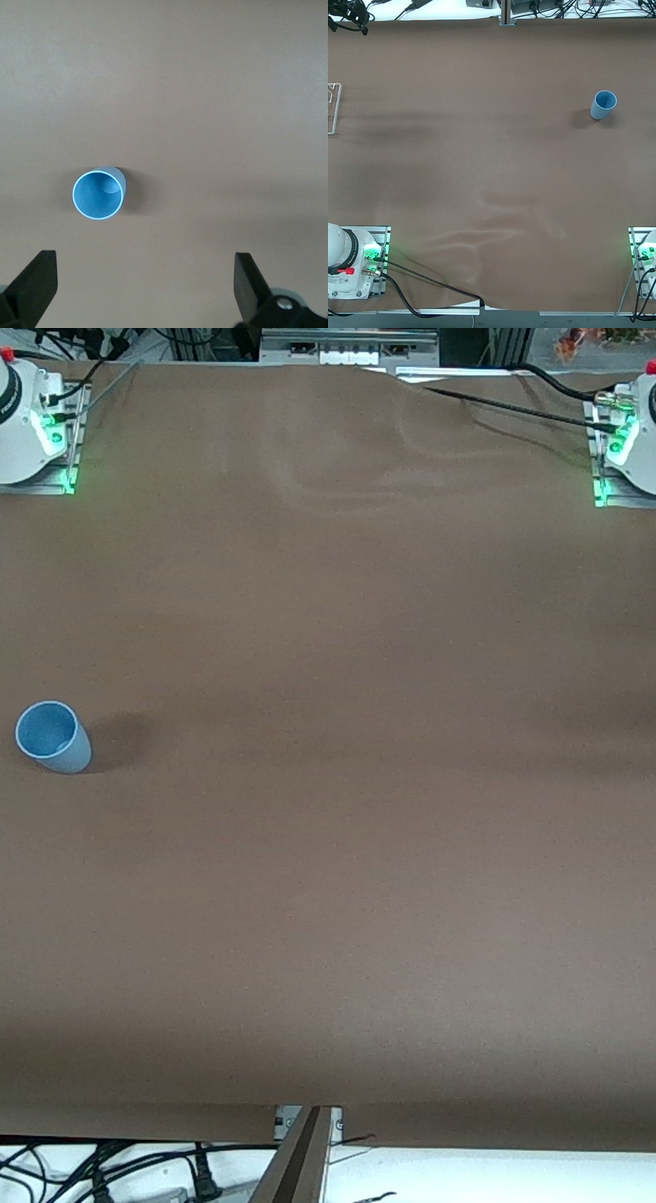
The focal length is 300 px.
distance from fingertips to the cup at (98, 195)? (Unit: cm)
39.6
